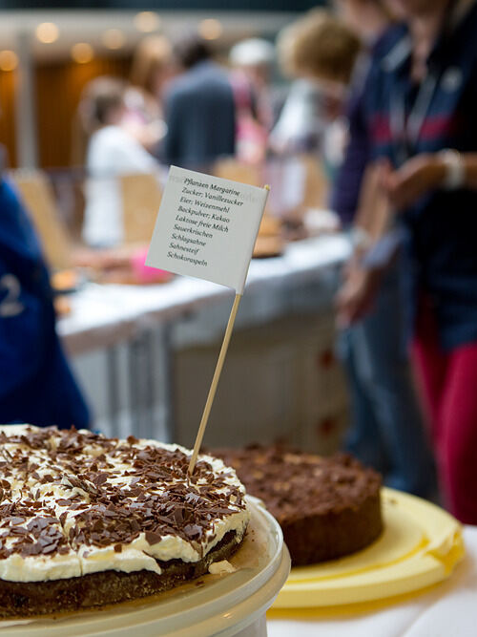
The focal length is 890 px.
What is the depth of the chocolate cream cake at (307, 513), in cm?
125.5
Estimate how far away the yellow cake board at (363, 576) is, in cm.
118.8
